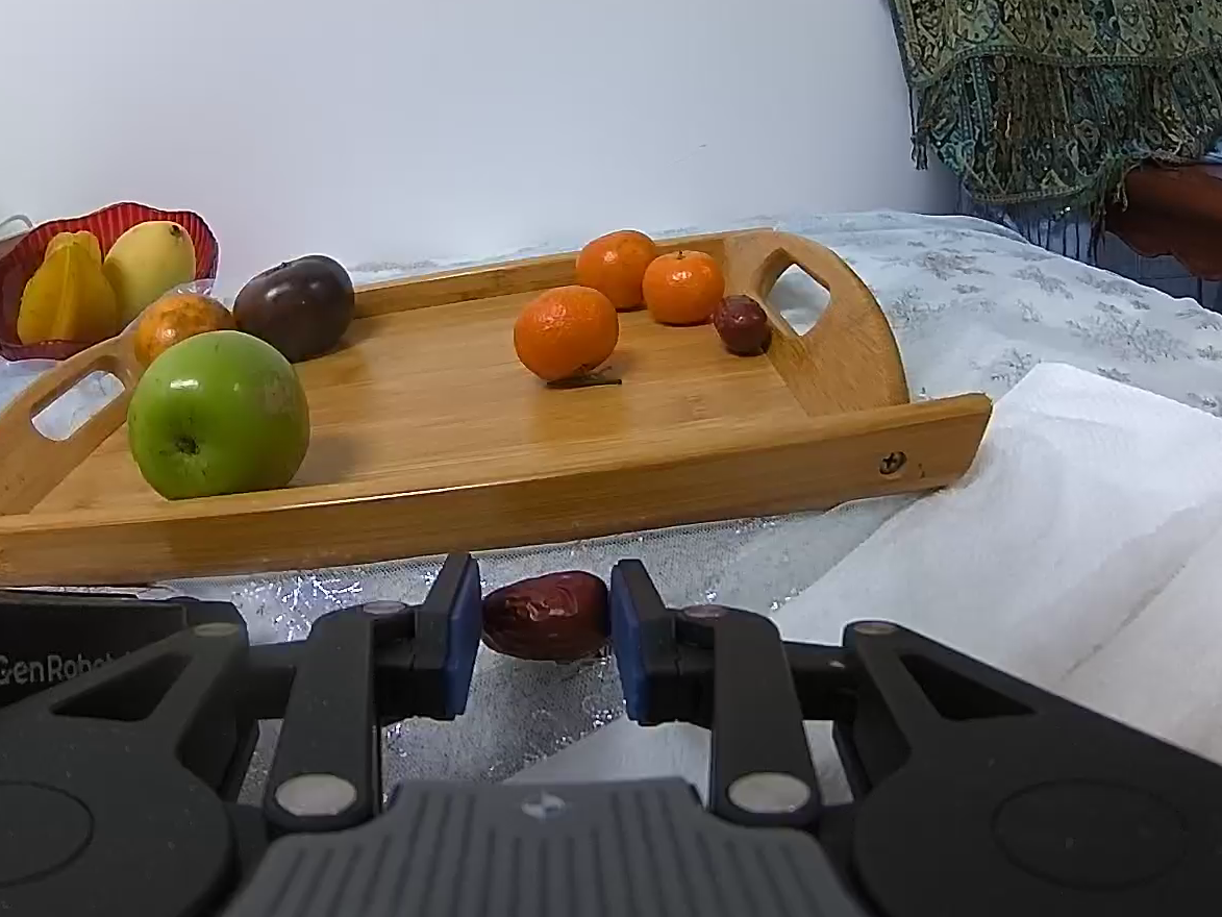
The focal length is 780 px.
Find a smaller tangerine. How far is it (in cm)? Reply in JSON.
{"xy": [679, 282], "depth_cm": 33.6}
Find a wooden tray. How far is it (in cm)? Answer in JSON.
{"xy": [529, 479], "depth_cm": 20.1}
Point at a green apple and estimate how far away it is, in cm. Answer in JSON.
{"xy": [217, 414], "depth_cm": 21.6}
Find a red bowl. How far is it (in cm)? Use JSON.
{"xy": [2, 282], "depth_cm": 54.5}
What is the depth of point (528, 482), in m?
0.201
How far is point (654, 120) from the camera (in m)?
0.754
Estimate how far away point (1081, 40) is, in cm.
59.8
